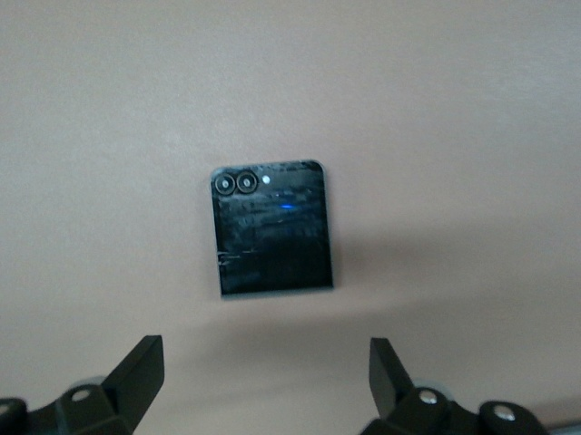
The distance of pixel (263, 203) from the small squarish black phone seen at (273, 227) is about 16 mm.
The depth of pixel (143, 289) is 235 mm.
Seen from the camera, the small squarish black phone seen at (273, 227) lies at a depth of 219 mm.
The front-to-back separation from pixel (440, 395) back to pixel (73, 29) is 119 mm.
